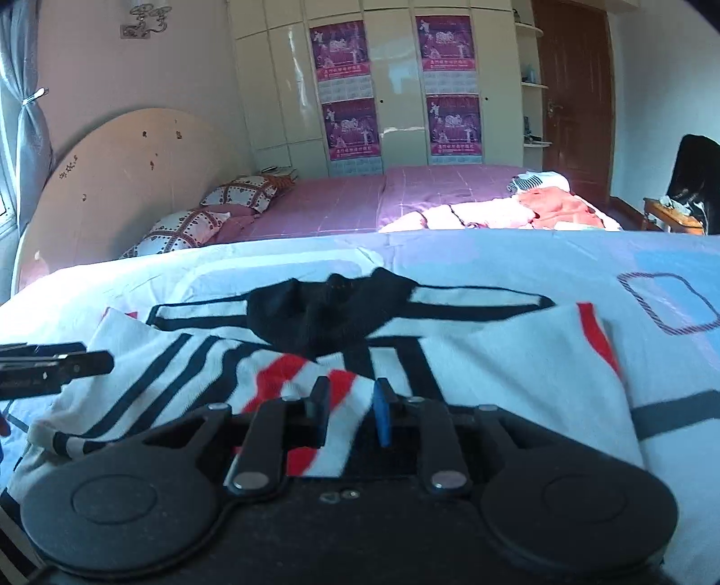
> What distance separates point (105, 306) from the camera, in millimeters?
369 millimeters
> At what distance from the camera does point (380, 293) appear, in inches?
11 inches
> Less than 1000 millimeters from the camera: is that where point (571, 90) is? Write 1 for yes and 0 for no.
0
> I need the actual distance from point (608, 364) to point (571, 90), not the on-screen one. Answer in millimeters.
3232 millimeters
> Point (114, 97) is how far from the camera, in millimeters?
984 millimeters
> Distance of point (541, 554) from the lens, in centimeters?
4 centimeters
